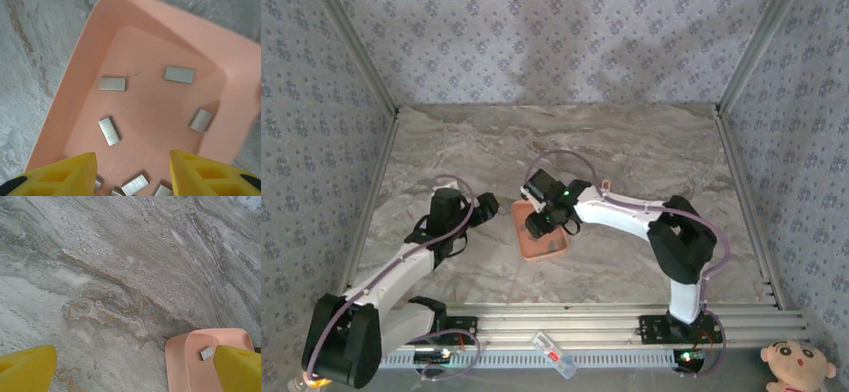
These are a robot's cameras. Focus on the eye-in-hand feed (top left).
(1) distance the spot at pixel (x=164, y=12) and the pink tray @ (x=61, y=102)
(Unit: inches)
Solution: 4.1
(2) What's the range from the camera to the staples @ (x=109, y=131)? (Unit: inches)
Solution: 6.1
(3) How big is the depth gap between the pink tray @ (x=61, y=102) and the spot at pixel (x=79, y=175)? (Unit: inches)
Solution: 2.4
(4) Relative to the camera, is the spot at pixel (x=148, y=61) nearer than the spot at pixel (x=164, y=12)?
Solution: nope
(5) Estimate depth: the spot at pixel (x=81, y=34). (Unit: inches)
Solution: 4.5
(6) Need depth of the spot at pixel (x=228, y=23) from the camera. (Unit: inches)
Solution: 5.6
(7) For the spot at pixel (x=179, y=125) and the spot at pixel (x=250, y=109), how much farther from the camera is the first? (Unit: inches)
Solution: 1.6
